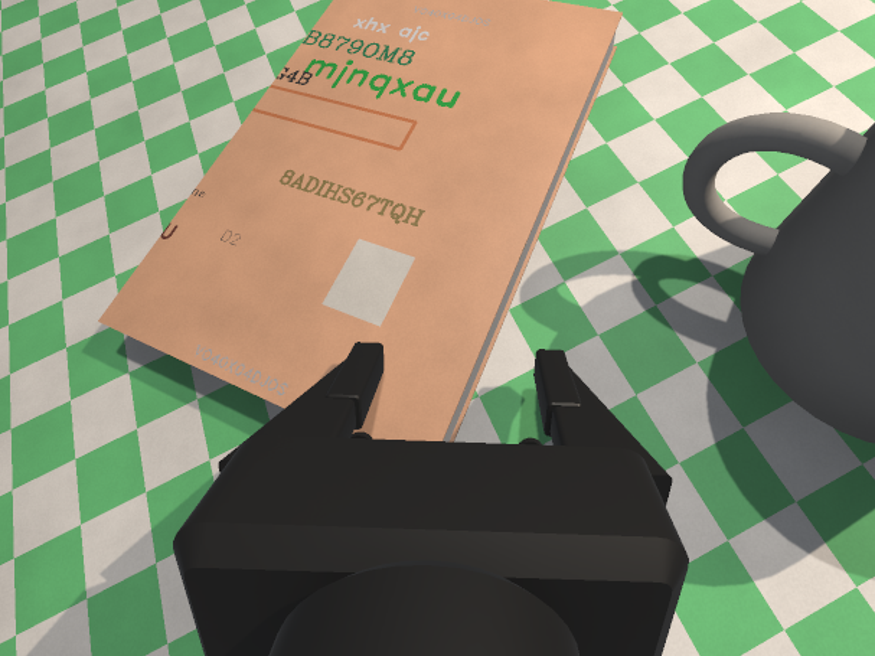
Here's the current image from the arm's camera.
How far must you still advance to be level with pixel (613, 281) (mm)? 36 mm more.
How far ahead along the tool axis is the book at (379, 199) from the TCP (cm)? About 5.3 cm.
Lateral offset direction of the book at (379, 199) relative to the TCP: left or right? The answer is left.
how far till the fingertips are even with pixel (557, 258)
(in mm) About 45 mm along the axis.
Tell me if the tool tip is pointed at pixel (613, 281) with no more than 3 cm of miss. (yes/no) No
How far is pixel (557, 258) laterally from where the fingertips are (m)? Something like 0.038 m to the right.
